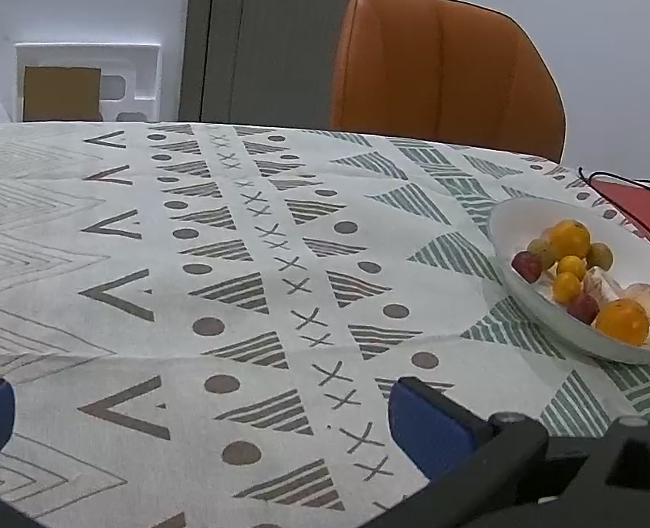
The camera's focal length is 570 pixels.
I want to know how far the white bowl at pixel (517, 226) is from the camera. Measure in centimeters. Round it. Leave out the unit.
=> 47
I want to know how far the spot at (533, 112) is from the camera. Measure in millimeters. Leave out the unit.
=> 944
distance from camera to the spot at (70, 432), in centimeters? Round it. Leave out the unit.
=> 23
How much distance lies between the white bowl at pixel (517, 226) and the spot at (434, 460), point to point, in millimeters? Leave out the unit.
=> 382
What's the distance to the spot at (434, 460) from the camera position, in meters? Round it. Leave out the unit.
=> 0.12
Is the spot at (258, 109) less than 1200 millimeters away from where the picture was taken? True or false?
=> false
